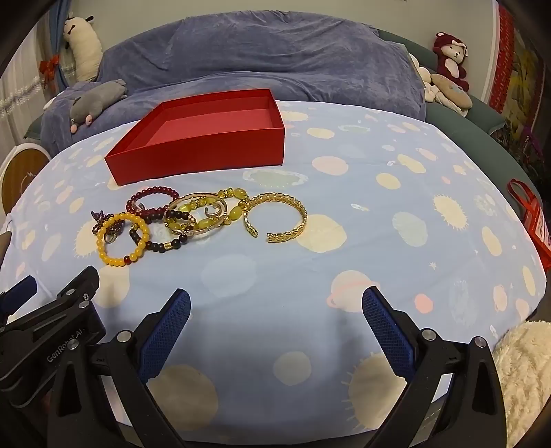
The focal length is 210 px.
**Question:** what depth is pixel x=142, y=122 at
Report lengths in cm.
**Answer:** 28.6 cm

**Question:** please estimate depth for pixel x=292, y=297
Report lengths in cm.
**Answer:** 14.9 cm

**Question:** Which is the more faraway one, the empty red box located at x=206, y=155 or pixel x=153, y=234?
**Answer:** the empty red box located at x=206, y=155

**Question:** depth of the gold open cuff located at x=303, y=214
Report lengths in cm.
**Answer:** 20.1 cm

